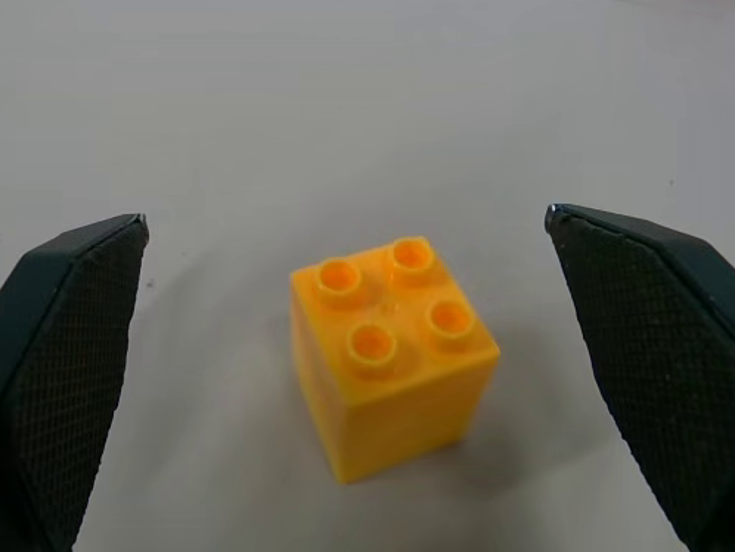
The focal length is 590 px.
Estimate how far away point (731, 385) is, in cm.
6.0
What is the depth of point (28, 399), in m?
0.060
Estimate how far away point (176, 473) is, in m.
0.114
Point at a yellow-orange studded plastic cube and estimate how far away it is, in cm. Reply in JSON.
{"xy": [396, 356], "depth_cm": 10.1}
